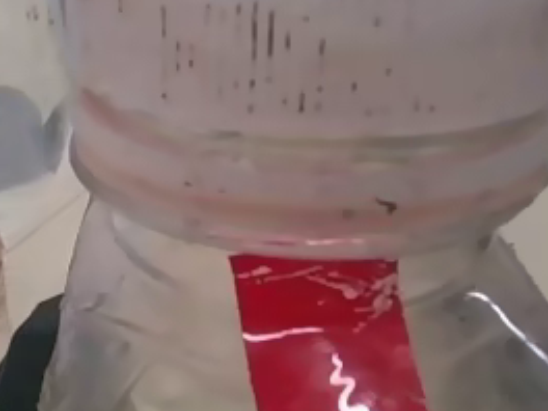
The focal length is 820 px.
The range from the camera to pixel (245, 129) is 5.7 cm.
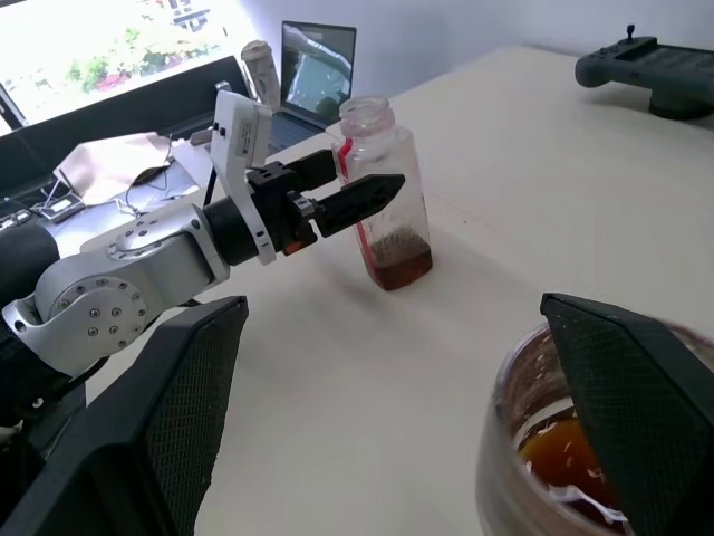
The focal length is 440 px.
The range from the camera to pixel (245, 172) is 30.4 cm.
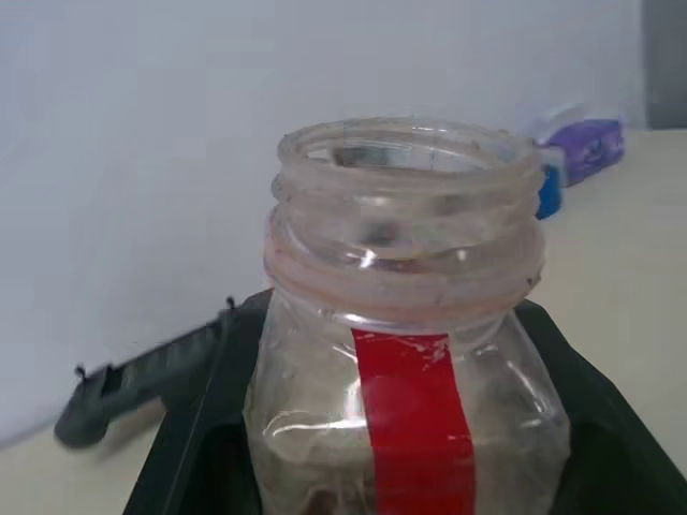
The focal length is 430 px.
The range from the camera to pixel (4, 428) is 47.5 cm.
